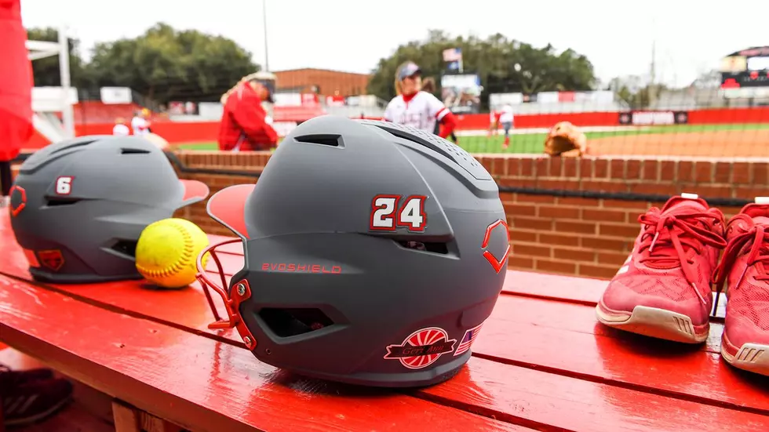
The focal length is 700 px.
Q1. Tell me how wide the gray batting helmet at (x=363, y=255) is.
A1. 23.8 cm or so.

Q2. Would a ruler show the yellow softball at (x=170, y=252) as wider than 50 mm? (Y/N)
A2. Y

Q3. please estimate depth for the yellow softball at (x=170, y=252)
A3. Approximately 92.2 cm.

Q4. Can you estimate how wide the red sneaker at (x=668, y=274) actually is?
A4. About 9.3 cm, judging by the image.

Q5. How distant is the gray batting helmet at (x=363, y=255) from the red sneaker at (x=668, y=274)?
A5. That's roughly 32.6 cm.

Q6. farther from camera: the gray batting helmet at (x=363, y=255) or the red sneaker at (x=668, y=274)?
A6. The red sneaker lies farther out.

